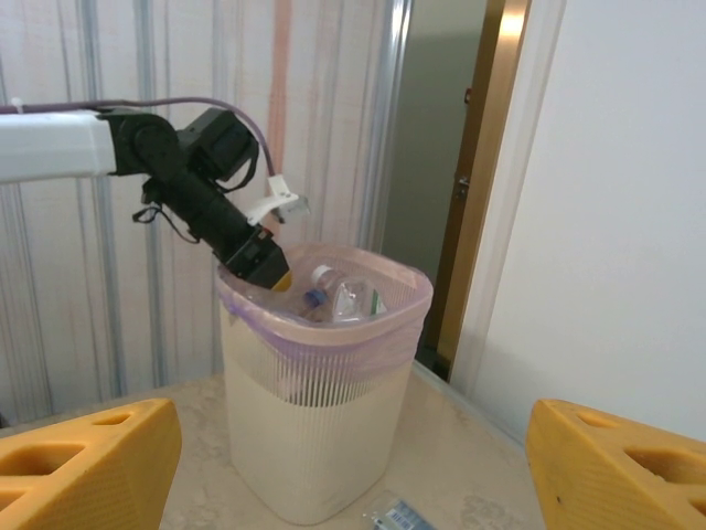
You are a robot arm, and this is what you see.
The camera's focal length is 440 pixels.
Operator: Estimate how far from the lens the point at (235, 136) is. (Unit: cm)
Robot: 46.2 cm from the camera.
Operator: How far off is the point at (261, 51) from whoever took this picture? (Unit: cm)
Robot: Somewhere near 76.0 cm.
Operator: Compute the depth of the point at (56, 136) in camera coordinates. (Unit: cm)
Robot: Estimated at 35.8 cm.
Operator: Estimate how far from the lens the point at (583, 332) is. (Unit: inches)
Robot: Approximately 28.1 in.
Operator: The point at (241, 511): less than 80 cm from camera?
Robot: yep
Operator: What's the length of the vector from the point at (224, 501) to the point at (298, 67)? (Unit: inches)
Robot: Looks like 28.5 in.
